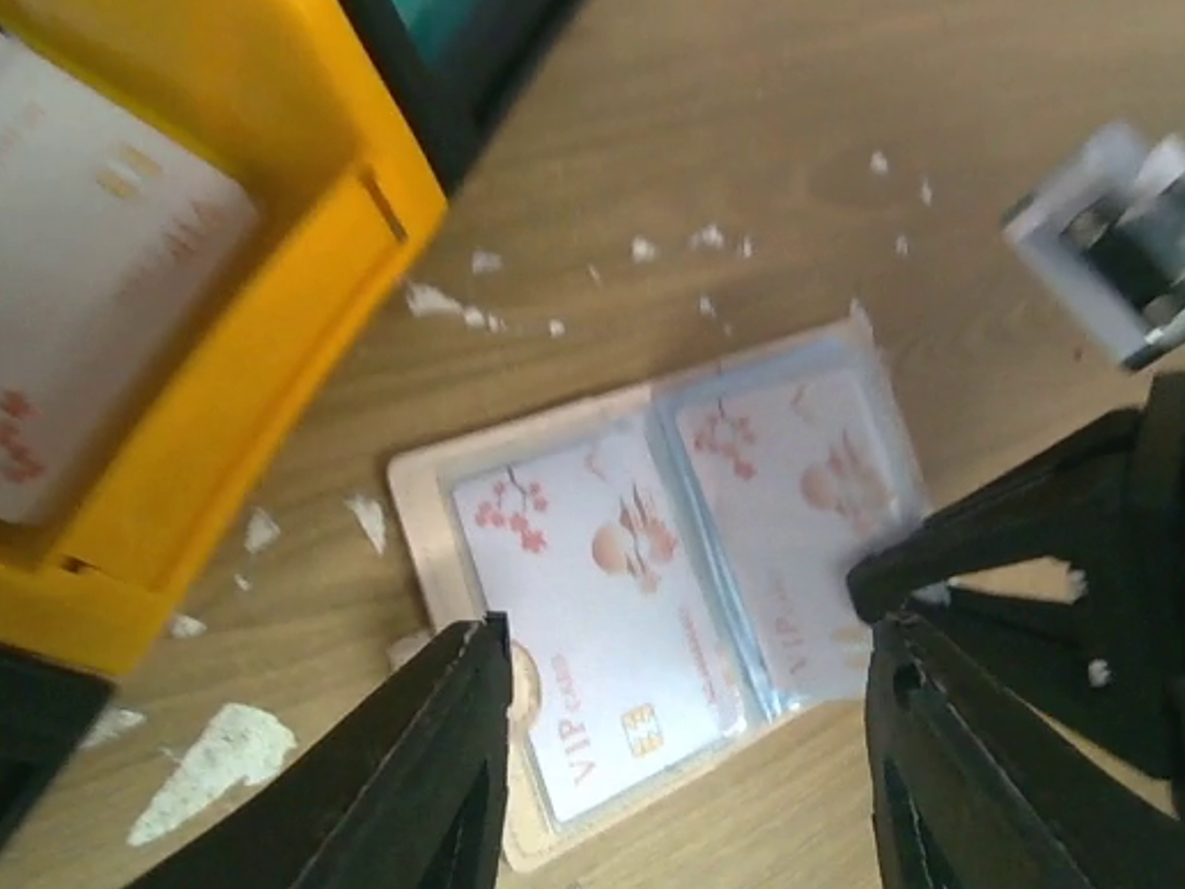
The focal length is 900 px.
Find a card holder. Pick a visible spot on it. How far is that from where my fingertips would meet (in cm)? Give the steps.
Where the fingertips would meet: at (688, 677), depth ≈ 9.5 cm
Card holder: at (676, 630), depth ≈ 24.3 cm
Ahead = object depth − fingertip depth = 24.3 − 9.5 = 14.8 cm
Right of the fingertips ≈ -0.2 cm
Down from the fingertips ≈ 4.0 cm
Straight-line distance = √(ahead² + right² + down²) = √(14.8² + (-0.2)² + 4.0²) = 15.3 cm
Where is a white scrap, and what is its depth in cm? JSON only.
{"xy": [242, 747], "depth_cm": 19.7}
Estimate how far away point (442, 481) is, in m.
0.23
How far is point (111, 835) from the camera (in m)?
0.18
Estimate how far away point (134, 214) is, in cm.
20.1
